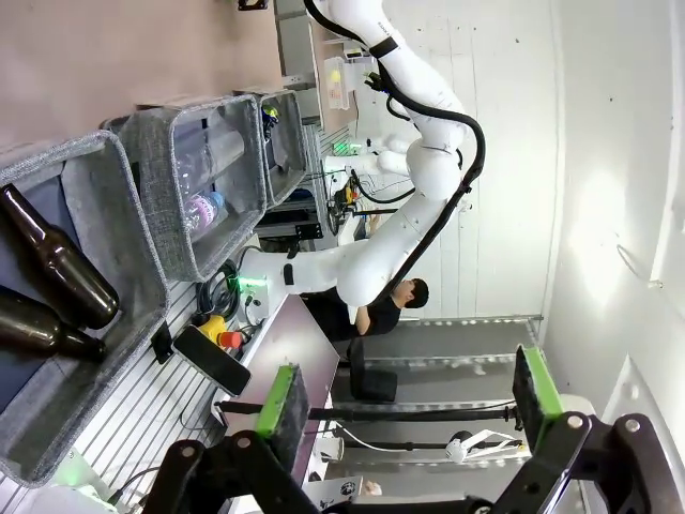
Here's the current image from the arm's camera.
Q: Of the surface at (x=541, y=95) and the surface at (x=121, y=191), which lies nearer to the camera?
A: surface at (x=121, y=191)
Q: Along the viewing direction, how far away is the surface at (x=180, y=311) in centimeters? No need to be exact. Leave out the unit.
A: 79
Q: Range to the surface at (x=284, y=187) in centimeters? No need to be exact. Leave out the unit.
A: 90
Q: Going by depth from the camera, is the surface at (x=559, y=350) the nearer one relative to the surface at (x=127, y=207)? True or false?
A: False.
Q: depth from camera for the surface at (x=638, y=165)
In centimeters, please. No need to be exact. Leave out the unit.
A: 194
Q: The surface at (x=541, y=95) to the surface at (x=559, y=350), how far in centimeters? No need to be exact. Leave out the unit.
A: 241
